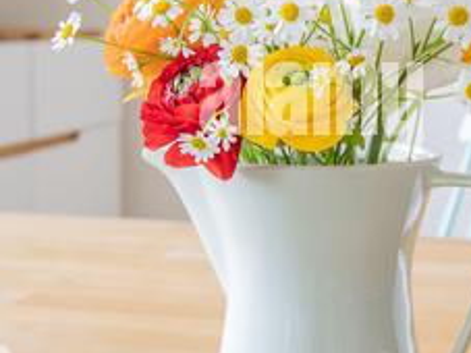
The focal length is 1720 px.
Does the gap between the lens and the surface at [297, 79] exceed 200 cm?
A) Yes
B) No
B
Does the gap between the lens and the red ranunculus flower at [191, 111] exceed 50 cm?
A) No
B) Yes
B
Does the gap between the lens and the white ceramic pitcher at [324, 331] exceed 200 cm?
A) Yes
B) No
B
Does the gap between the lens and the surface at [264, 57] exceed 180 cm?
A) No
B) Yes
A
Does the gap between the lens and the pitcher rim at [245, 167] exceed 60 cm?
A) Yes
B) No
A
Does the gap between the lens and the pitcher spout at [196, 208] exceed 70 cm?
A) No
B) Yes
B
